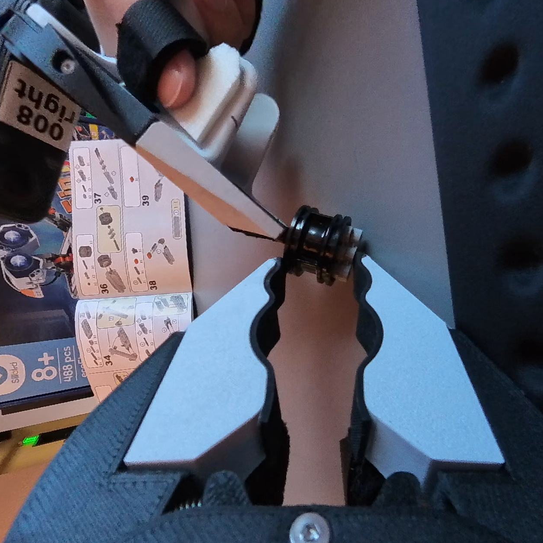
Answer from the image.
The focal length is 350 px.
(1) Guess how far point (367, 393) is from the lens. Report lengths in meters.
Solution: 0.072 meters
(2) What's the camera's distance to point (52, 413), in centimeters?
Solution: 417.5 centimeters
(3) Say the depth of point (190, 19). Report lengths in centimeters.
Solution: 18.0 centimeters
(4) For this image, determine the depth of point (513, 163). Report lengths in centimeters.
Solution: 7.2 centimeters
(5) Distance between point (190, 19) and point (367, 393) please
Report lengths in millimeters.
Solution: 189 millimeters
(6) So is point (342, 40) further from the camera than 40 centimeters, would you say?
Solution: no
